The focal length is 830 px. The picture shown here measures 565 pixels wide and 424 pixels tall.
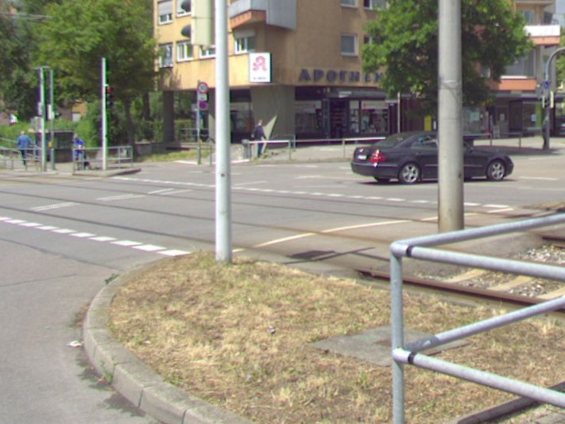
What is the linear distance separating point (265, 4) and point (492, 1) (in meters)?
12.4

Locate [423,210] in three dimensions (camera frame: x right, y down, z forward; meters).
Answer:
(2.57, 0.00, 14.91)

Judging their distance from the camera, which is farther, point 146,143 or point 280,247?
point 146,143

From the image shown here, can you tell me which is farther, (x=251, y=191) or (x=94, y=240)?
(x=251, y=191)

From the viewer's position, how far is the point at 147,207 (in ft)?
57.1

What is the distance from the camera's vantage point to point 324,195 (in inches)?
754

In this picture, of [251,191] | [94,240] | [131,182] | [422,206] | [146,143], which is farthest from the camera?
[146,143]

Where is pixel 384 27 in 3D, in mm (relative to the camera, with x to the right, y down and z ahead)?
(4868, -8597, 39150)

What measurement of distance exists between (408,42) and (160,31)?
77.7 feet

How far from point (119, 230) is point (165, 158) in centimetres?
3931

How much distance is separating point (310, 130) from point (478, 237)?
39225 mm

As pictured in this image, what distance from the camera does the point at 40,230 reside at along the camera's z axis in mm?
13688

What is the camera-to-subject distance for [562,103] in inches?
1885

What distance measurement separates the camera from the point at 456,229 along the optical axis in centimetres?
1096

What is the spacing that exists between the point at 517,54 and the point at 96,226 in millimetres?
26833

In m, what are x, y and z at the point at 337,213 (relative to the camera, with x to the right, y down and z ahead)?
(1.01, 0.02, 15.22)

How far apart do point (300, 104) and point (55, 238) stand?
37922mm

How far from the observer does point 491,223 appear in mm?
12592

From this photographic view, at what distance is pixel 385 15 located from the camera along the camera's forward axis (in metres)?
40.9

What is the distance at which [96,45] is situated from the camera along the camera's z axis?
162ft

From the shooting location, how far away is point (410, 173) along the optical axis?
865 inches

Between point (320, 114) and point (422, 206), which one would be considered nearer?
point (422, 206)

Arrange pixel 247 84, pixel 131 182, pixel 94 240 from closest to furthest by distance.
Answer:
pixel 94 240, pixel 131 182, pixel 247 84
